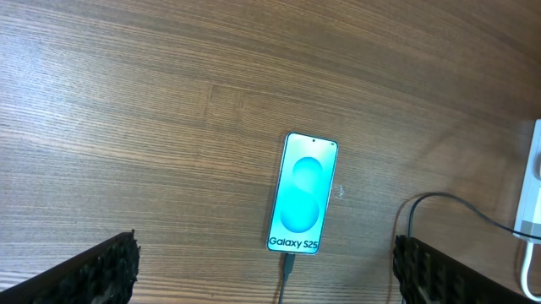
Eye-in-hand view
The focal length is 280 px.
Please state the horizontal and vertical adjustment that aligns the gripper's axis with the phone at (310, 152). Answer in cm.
4.9 centimetres right, 7.7 centimetres down.

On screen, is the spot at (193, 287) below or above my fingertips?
Below.

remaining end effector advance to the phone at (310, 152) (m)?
0.235 metres.

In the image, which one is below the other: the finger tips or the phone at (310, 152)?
The finger tips.

